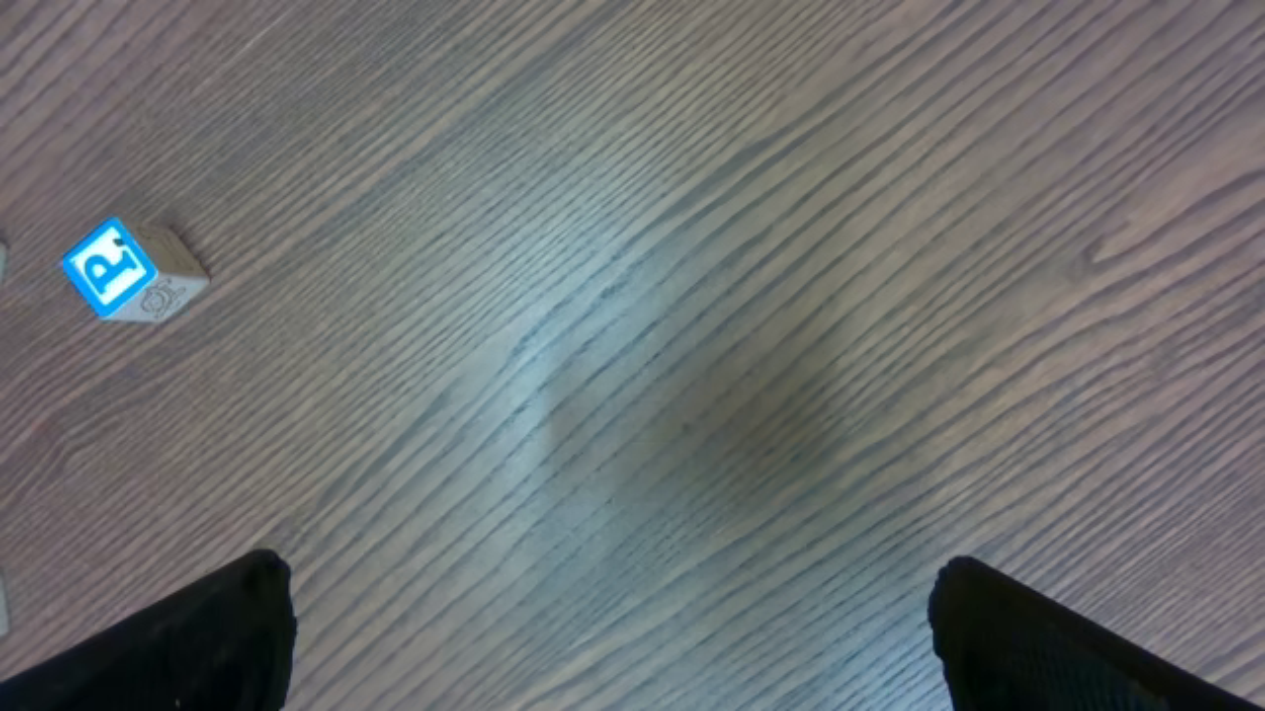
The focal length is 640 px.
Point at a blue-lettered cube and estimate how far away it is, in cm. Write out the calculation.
Pixel: (133, 269)
Edges: (91, 306), (177, 237)
Size in pixels = √((177 − 91)² + (306 − 237)²) = 110 px
Real size ≈ 4.2 cm
Distance = focal length × real size ÷ size in pixels = 640 × 4.2 ÷ 110 = 24.4 cm
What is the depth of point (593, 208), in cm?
26.8
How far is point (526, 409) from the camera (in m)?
0.271
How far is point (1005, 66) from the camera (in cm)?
25.7
